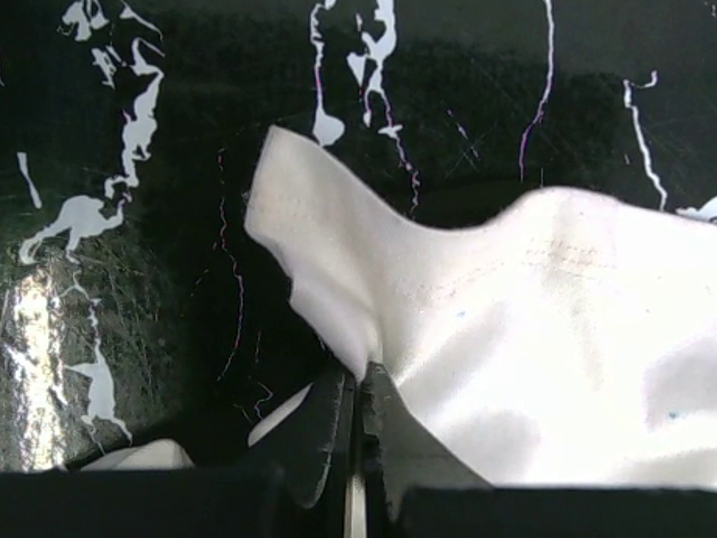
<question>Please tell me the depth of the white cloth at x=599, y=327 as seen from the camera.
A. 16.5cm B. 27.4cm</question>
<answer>A.</answer>
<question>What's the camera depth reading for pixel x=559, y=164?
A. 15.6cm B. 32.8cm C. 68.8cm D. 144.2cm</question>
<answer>A.</answer>
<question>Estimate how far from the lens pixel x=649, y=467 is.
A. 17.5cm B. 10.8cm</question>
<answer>A.</answer>
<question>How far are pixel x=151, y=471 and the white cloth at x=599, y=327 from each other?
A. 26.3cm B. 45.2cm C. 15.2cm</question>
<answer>C.</answer>
